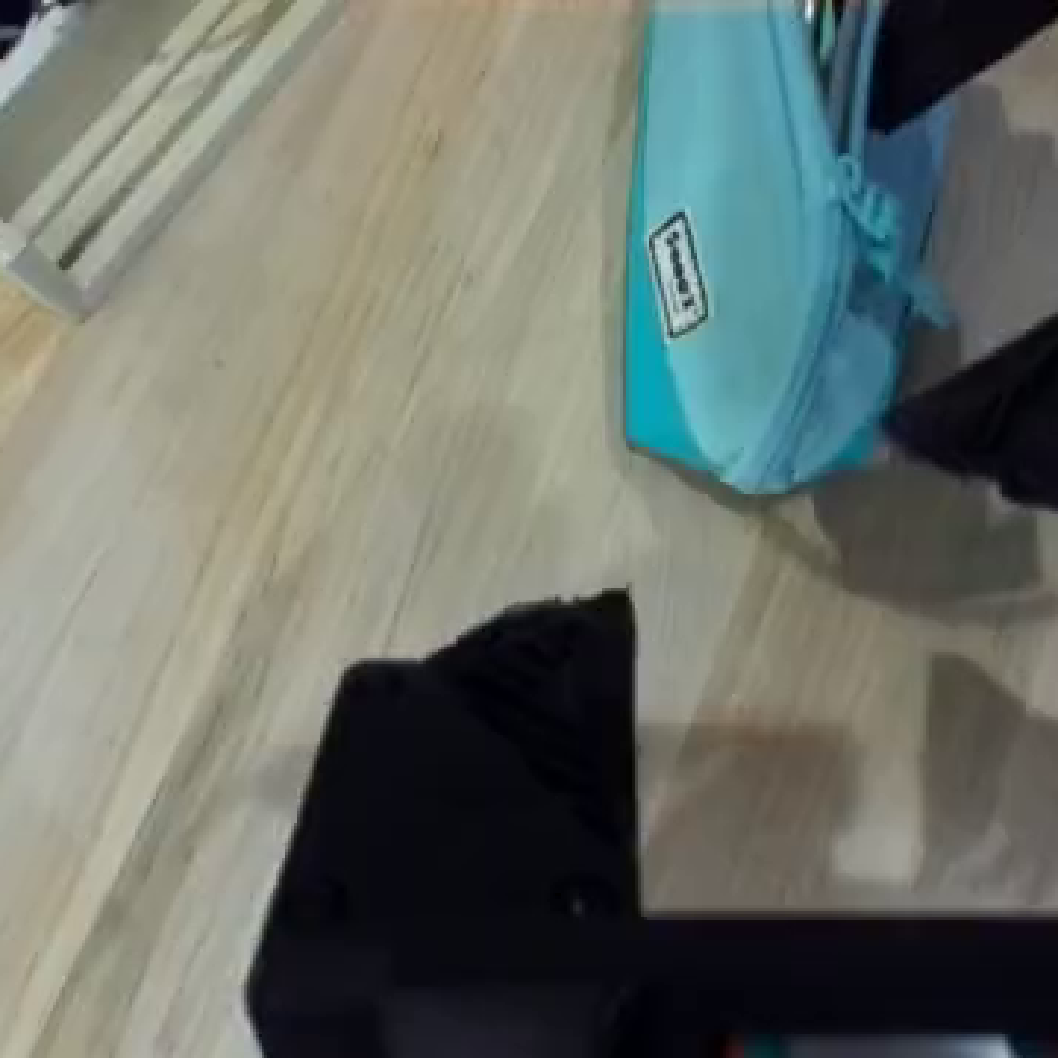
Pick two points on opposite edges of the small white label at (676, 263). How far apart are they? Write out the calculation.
True size ≈ 3.2 cm
Endpoints: (667, 221), (690, 330)
Size in pixels = √((690 - 667)² + (330 - 221)²) = 111 px
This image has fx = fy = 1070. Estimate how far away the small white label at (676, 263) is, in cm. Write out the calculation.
Distance from the camera = focal length · true size / size in pixels = 1070 · 3.2 / 111 = 30.8 cm
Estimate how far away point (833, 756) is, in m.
0.32
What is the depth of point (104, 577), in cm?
32.1
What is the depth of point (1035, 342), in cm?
22.4
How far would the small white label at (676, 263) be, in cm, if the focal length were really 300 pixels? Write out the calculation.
Distance from the camera = focal length · true size / size in pixels = 300 · 3.2 / 111 = 8.6 cm
